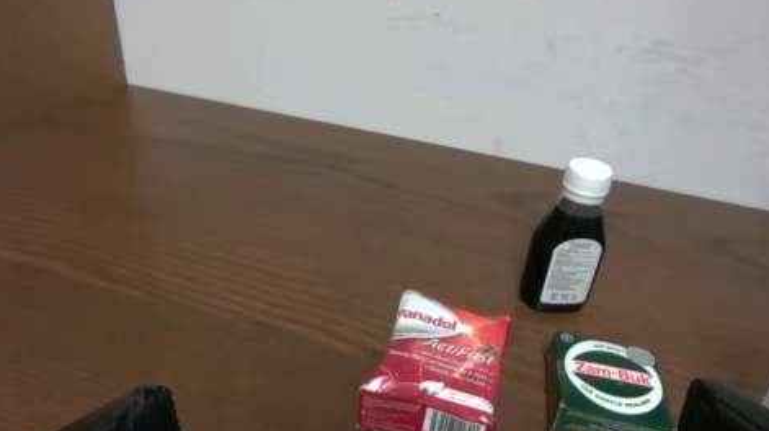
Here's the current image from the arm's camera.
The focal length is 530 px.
If this shot were displayed mirrored, like a selfie preview, is the white cap located at (588, 173) on the right or left of the red Panadol packet located at (430, 389)?
left

If the photo is trimmed a little at a time from the top, which of the red Panadol packet located at (430, 389) or the white cap located at (588, 173) gets cut off first?
the white cap

Which of the red Panadol packet located at (430, 389) or the white cap located at (588, 173) could be slid right, as the camera sees it, without getting any closer to the other?
the white cap

